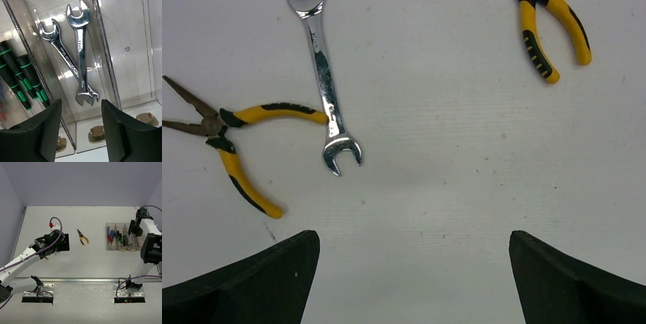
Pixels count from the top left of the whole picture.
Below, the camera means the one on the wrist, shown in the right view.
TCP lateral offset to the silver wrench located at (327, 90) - left: 9 cm
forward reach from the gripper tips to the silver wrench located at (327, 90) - 19 cm
